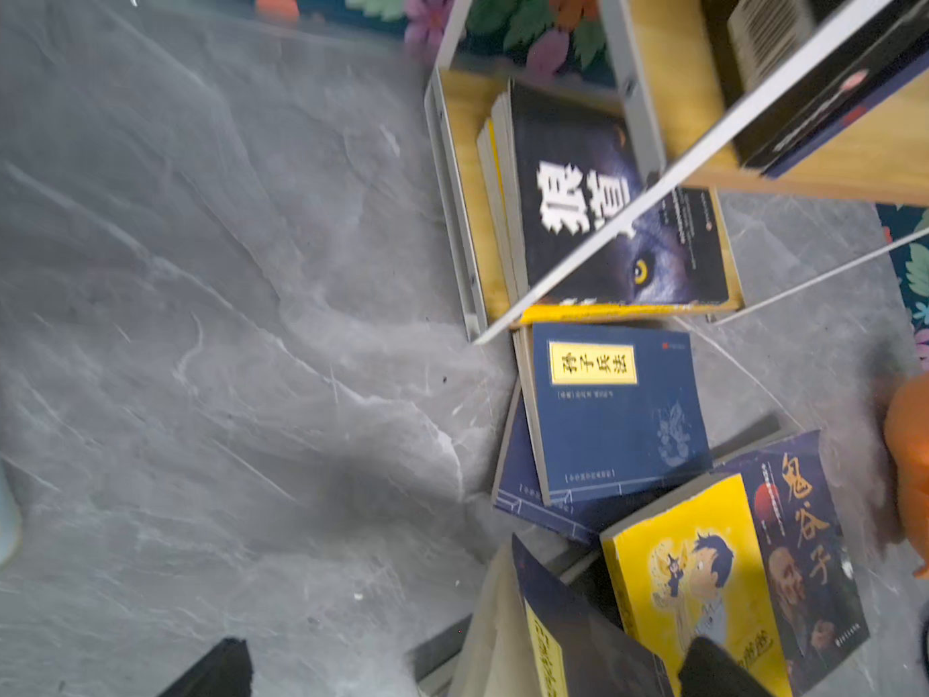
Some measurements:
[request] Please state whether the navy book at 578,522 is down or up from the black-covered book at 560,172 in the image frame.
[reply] down
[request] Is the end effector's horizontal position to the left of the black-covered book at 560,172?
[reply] yes
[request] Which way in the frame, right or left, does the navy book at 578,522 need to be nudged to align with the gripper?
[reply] left
